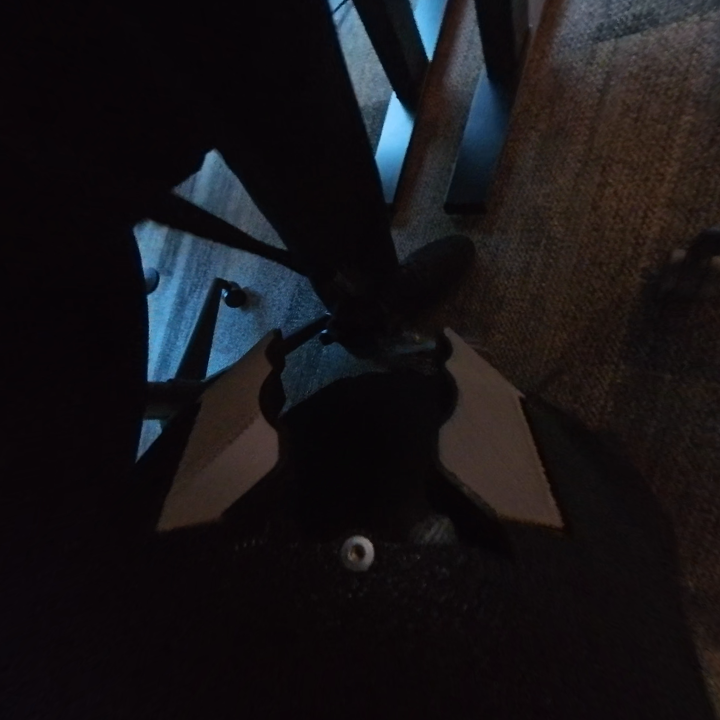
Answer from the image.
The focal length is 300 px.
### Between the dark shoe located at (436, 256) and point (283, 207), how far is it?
28.4cm

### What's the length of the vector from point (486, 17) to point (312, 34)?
42.9cm

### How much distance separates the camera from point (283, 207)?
30.8cm

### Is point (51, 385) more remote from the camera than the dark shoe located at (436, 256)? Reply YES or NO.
NO

